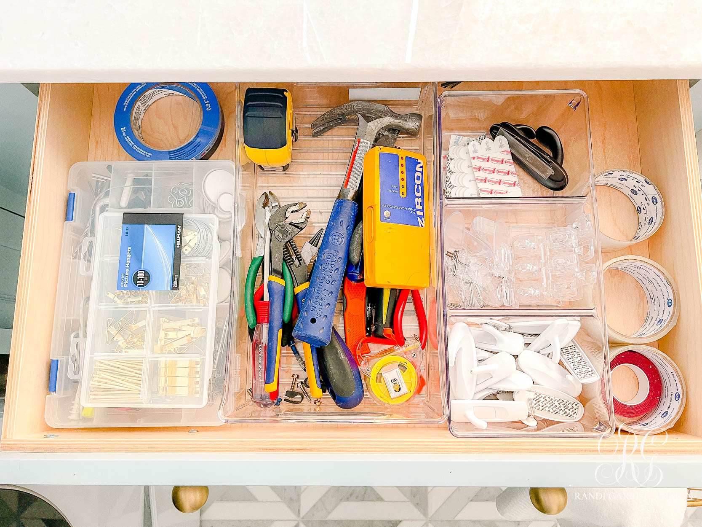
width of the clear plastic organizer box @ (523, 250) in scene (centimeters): 18.3
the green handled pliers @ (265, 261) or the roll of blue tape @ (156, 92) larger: green handled pliers
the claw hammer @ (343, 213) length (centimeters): 26.9
